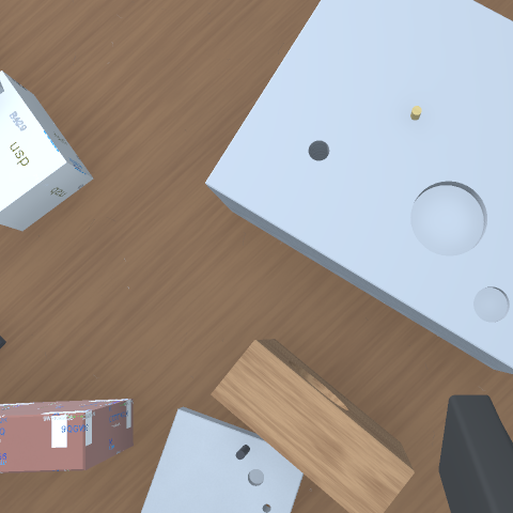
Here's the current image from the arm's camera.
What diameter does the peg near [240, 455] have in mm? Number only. 5
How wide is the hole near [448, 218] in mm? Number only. 34
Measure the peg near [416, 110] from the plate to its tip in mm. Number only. 7
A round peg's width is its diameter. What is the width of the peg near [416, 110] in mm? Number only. 4
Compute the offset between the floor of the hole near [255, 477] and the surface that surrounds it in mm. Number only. 5
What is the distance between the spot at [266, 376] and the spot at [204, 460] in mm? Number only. 88
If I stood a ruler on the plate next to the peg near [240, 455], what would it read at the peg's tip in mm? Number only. 17
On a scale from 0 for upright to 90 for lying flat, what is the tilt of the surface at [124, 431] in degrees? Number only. 0
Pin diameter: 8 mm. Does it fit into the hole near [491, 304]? Yes
